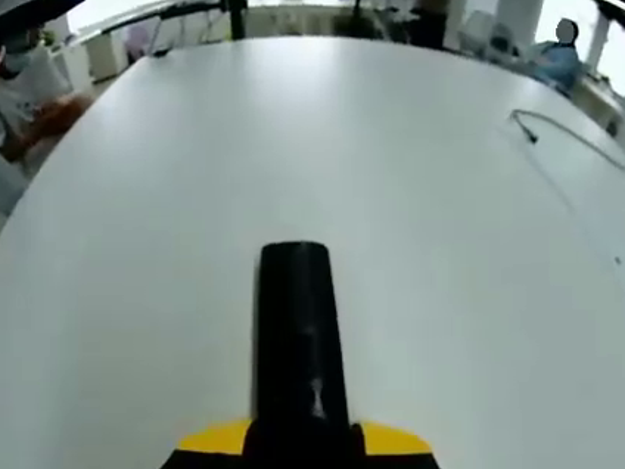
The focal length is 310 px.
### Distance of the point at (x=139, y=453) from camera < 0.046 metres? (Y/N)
N

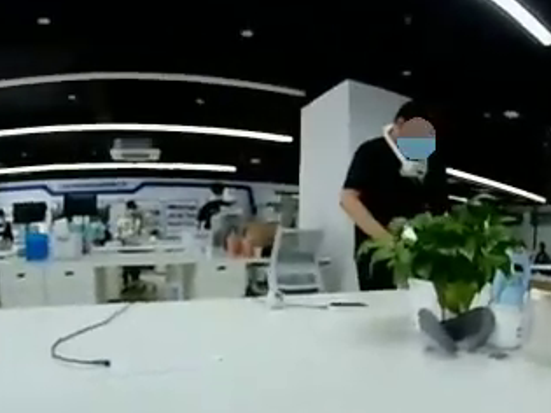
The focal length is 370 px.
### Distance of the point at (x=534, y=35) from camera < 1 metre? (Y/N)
N

